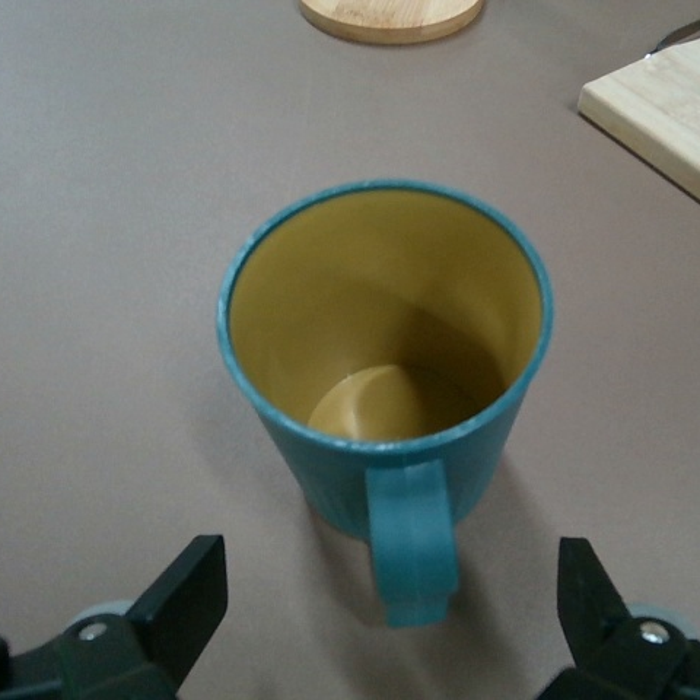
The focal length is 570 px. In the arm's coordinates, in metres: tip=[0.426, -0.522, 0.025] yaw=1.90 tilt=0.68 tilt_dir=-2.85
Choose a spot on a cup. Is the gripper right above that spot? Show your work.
Cup: at (385, 314)
Going straight down, the gripper lands at: (392, 570)
Gap right in the image ≈ -0.004 m
Gap up in the image ≈ 0.089 m
Image right, in the arm's axes = (cos(yaw), sin(yaw)) = (cos(1.90), sin(1.90)) = (-0.323, 0.946)
Image up, in the arm's axes = (-sin(yaw), cos(yaw)) = (-0.946, -0.323)
Move = gap right × image right + gap up × image up = -0.004 × (-0.323, 0.946) + 0.089 × (-0.946, -0.323) = (-0.083, -0.033) m
Target = tip + move = (0.426, -0.522) + (-0.083, -0.033) = (0.343, -0.555) m
Distance to move = √((-0.083)² + (-0.033)²) = 0.089 m
Lined up (within 0.02 m)? 0.089 ≥ 0.02, so no
